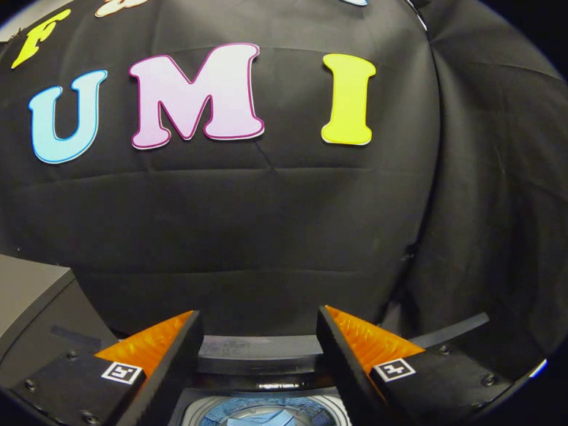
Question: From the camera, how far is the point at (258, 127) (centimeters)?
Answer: Roughly 57.4 centimeters

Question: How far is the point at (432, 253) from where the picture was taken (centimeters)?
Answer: Roughly 69.4 centimeters

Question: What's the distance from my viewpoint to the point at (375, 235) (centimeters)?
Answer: Roughly 71.9 centimeters

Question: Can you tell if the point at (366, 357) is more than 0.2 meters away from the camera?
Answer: No

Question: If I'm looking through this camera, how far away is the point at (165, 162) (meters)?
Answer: Roughly 0.563 meters

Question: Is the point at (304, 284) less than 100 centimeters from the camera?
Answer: Yes

